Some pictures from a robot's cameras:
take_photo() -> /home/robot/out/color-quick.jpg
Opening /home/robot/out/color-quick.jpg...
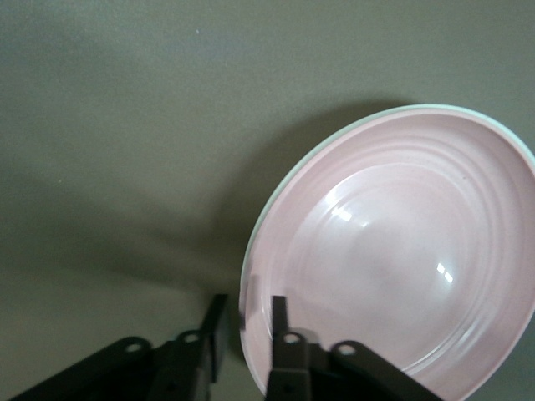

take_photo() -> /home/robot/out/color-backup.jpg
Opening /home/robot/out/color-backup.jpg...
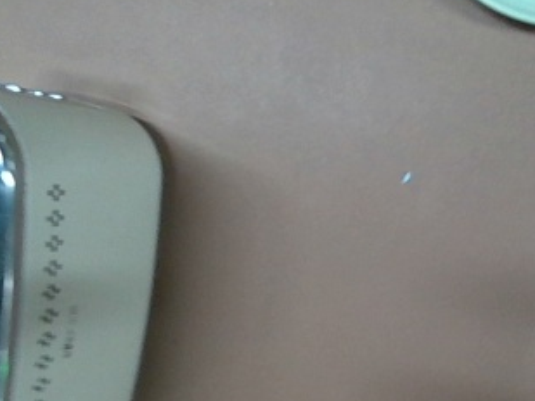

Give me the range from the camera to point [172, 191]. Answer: 50.2 centimeters
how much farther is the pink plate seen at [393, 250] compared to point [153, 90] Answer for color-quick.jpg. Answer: 3.9 centimeters
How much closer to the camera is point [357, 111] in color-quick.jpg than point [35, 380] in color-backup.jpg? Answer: 18.5 centimeters
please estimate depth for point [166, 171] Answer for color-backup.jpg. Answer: 50.3 centimeters
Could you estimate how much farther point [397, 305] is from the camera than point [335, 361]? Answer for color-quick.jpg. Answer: 9.9 centimeters
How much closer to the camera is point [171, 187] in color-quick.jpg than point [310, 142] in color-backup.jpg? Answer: 30.2 centimeters
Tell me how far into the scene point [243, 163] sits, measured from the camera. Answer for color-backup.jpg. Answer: 48.7 centimeters
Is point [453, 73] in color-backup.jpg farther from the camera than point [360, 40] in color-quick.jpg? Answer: yes
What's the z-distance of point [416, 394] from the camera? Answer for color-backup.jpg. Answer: 45.9 centimeters
